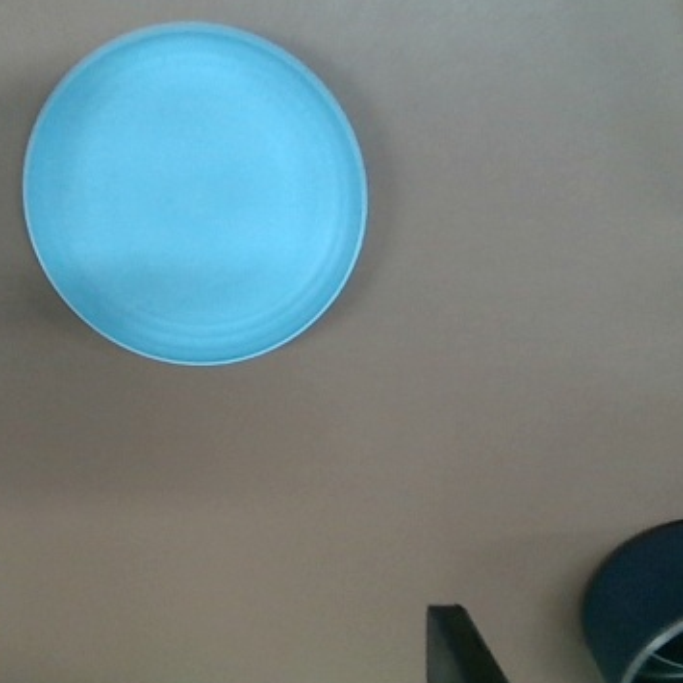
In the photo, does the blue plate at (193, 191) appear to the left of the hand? yes
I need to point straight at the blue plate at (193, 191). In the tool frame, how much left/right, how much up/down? Move 2.6 cm left and 11.8 cm up.
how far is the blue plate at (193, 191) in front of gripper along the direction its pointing Something like 30.0 cm.
